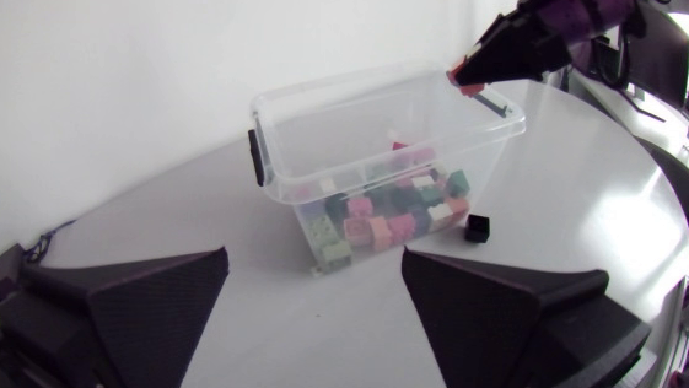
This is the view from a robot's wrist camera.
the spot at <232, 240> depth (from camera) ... 384 mm
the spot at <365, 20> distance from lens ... 577 mm
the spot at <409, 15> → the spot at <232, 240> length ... 697 mm
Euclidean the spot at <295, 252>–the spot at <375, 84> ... 254 mm
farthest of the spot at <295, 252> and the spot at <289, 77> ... the spot at <289, 77>
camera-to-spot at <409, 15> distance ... 629 mm
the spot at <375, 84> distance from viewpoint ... 360 mm
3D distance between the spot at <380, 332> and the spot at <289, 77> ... 530 mm
